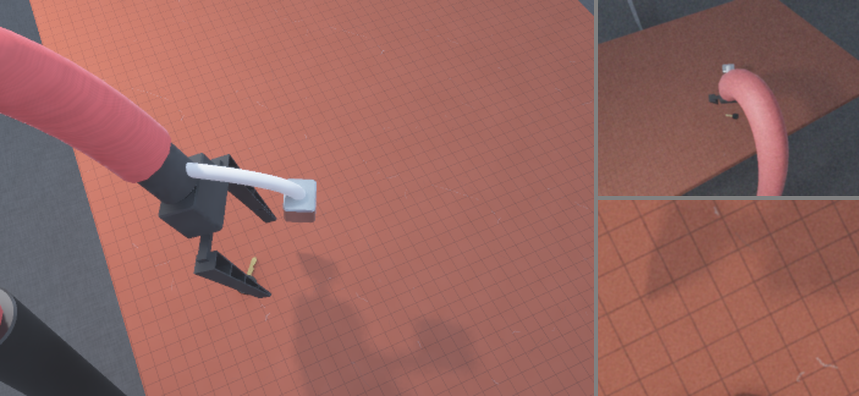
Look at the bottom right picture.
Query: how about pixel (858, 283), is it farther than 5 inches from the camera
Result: yes
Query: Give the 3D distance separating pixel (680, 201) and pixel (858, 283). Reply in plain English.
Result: Between pixel (680, 201) and pixel (858, 283), the distance is 3.8 inches.
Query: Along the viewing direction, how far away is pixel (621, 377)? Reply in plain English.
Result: In this image, the depth of pixel (621, 377) is roughly 6.6 inches.
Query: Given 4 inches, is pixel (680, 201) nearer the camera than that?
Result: no
